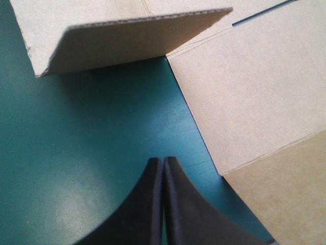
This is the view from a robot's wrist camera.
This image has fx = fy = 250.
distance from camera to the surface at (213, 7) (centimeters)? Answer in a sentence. The surface at (213, 7) appears at a camera distance of 21.1 centimeters.
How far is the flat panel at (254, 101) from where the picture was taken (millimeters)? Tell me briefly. The flat panel at (254, 101) sits 195 millimeters from the camera.
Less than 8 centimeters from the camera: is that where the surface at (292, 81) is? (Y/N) N
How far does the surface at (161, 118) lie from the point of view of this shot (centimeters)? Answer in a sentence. The surface at (161, 118) appears at a camera distance of 19.6 centimeters.
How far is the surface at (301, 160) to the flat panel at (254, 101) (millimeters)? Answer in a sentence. Measured point to point, the surface at (301, 160) and the flat panel at (254, 101) are 53 millimeters apart.
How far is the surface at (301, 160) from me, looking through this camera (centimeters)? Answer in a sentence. The range from the camera to the surface at (301, 160) is 18.3 centimeters.
